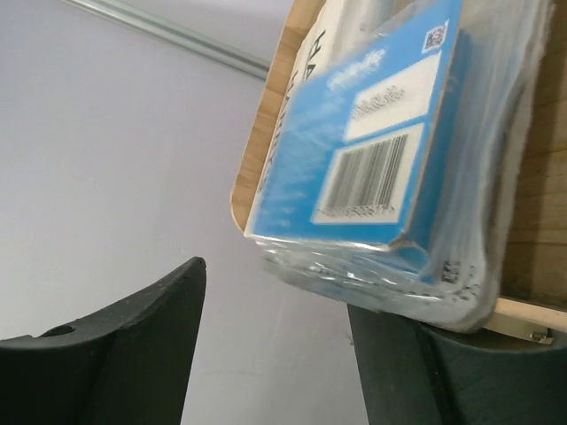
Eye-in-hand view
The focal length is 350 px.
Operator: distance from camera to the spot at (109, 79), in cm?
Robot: About 60.7 cm
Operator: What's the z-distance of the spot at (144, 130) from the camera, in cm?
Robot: About 62.4 cm
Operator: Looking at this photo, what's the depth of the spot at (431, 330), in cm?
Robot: About 7.3 cm
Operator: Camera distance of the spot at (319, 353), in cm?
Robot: About 72.2 cm
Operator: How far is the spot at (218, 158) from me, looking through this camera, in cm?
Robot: About 65.8 cm
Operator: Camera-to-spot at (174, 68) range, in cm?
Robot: About 63.3 cm
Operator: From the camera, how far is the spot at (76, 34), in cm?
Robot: About 59.1 cm
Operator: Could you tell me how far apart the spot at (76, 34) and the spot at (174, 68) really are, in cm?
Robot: About 16.9 cm
